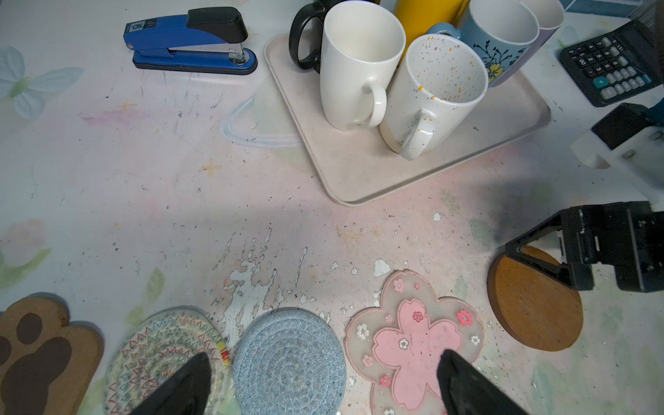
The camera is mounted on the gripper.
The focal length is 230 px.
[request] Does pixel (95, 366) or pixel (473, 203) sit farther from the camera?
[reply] pixel (473, 203)
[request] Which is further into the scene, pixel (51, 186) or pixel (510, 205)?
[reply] pixel (510, 205)
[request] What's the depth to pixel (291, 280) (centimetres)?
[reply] 25.5
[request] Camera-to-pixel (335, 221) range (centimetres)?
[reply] 28.1
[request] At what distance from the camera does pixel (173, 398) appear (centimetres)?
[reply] 7.0
